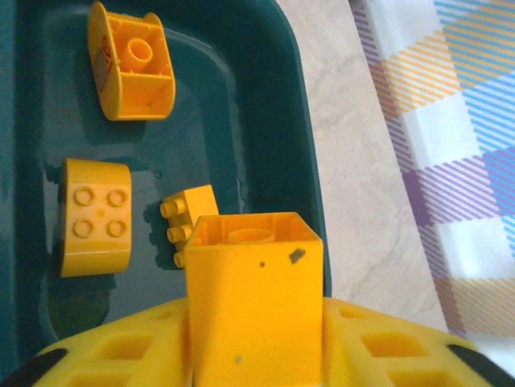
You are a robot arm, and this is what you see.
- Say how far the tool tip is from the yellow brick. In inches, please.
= 1.0
